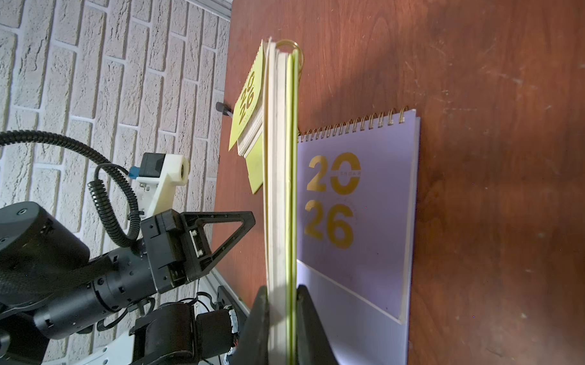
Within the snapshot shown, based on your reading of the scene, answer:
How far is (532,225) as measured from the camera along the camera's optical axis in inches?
4.36

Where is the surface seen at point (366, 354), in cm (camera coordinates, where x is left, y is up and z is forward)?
(-5.7, -12.3, 17.1)

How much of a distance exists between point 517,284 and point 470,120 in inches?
3.36

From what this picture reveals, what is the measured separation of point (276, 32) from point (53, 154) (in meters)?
0.565

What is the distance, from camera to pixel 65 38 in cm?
48.1

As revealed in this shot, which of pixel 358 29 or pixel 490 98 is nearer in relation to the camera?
pixel 490 98

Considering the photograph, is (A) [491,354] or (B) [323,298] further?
(B) [323,298]

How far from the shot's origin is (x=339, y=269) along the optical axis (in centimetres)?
19.5

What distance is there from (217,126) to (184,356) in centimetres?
55.1

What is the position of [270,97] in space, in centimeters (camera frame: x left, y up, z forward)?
(0.8, 2.8, 7.6)

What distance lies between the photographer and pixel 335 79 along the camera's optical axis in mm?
233

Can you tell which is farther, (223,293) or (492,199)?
(223,293)

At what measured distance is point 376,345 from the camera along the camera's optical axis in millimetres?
165

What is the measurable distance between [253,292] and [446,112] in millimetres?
326

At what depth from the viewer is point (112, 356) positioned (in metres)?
0.308

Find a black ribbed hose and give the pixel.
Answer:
(37, 135)

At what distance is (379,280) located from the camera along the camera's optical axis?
0.164 m

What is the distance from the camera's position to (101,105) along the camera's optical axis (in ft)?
1.706
